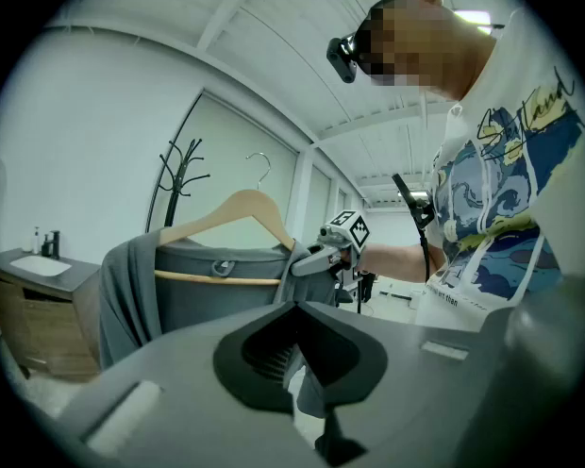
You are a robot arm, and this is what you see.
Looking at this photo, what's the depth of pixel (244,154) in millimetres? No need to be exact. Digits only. 1456
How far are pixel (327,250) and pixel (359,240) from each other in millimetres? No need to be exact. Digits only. 69
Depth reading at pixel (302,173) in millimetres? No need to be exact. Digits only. 1864
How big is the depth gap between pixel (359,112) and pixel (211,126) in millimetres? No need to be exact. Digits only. 217
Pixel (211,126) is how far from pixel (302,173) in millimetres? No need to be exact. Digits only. 1233
